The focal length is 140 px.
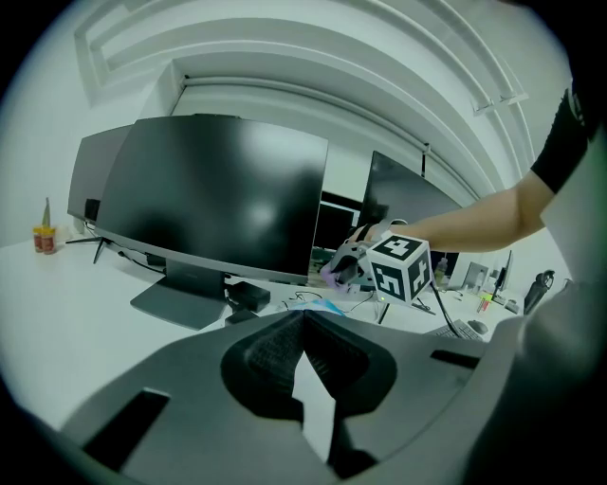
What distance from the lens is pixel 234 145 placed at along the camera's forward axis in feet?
0.805

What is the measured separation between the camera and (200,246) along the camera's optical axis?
0.233 metres

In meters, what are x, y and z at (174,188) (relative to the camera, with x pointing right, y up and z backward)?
(-0.251, 0.102, -0.216)

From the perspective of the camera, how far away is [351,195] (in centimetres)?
79.1

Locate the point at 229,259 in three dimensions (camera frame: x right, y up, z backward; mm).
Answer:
(-136, -35, -246)

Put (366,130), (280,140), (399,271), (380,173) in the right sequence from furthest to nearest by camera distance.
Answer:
(366,130) → (380,173) → (280,140) → (399,271)

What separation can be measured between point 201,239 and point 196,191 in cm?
9.2

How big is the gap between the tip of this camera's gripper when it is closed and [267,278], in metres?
0.168

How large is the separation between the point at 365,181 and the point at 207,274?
90.1 cm

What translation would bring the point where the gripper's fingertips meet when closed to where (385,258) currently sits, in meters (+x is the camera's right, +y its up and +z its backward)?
(0.096, 0.031, -0.055)

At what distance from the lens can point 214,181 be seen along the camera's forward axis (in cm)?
23.8

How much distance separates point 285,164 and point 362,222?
24.2cm

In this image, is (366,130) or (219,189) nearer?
(219,189)

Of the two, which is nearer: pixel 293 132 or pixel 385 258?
pixel 385 258

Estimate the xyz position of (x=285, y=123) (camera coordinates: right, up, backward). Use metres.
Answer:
(-0.095, 0.650, -0.665)

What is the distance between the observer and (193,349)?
1.75 inches

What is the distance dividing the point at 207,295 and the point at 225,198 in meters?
0.269

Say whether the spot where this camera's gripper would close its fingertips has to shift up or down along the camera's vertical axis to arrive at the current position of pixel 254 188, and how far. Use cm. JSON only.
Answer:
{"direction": "up", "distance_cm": 15.0}

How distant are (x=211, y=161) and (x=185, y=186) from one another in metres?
0.070

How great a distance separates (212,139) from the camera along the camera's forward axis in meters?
0.235

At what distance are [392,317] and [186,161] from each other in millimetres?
732

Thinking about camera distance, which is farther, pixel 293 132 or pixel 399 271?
pixel 293 132

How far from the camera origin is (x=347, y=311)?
431 millimetres

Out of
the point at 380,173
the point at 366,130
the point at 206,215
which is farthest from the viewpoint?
the point at 366,130

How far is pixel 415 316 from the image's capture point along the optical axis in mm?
440

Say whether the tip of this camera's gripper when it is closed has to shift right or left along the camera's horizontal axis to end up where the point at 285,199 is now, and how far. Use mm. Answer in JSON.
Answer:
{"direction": "left", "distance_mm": 41}

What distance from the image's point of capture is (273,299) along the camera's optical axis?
405mm
